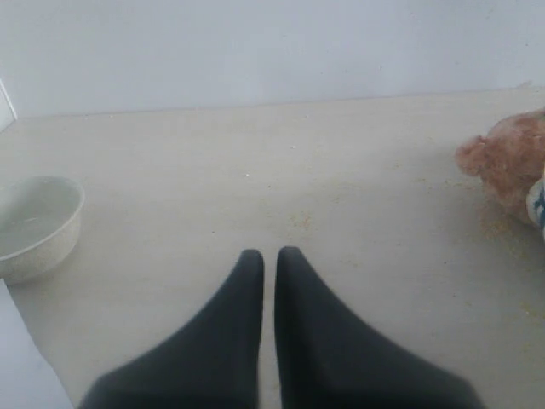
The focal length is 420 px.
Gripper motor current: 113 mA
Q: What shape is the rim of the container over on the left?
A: Round
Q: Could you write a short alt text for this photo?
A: A robot gripper reaches over a pale tabletop with a bowl on the left and a fuzzy pinkish-brown object on the right.
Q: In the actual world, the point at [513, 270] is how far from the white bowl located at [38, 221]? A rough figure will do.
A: ~46 cm
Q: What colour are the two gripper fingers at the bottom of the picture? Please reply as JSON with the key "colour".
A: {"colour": "black"}
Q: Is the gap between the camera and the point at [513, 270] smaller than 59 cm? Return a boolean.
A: True
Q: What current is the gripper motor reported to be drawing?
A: The gripper motor is reported to be drawing 113 mA.
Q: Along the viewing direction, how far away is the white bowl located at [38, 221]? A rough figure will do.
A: ~45 cm
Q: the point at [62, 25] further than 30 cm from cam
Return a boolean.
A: True
